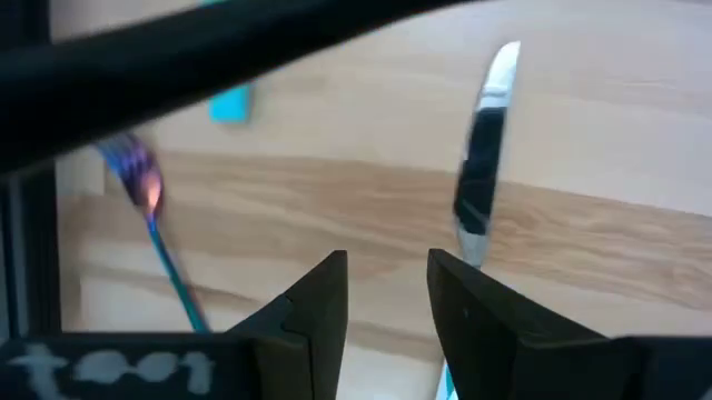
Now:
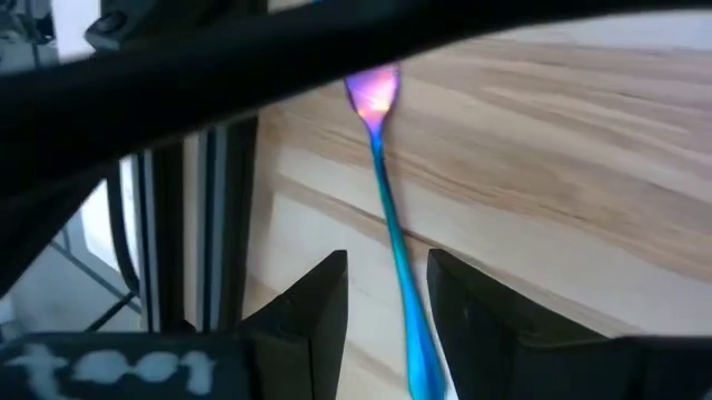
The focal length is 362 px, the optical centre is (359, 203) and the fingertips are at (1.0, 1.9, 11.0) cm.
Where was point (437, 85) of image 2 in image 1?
[190, 184]
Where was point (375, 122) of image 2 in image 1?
[150, 213]
